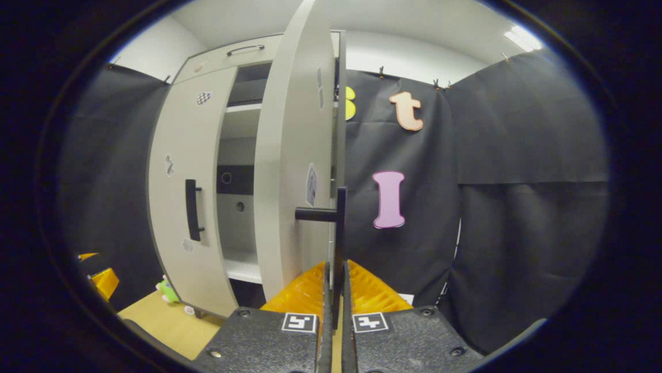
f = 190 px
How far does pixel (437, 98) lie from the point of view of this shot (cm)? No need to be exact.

Around 86 centimetres.

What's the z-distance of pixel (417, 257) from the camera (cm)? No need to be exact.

Around 87 centimetres.

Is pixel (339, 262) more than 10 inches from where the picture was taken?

No.

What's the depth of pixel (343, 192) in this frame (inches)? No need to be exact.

Around 5 inches.

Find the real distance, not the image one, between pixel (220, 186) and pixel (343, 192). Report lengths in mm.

Around 645 millimetres.

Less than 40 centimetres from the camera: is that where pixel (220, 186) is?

No.

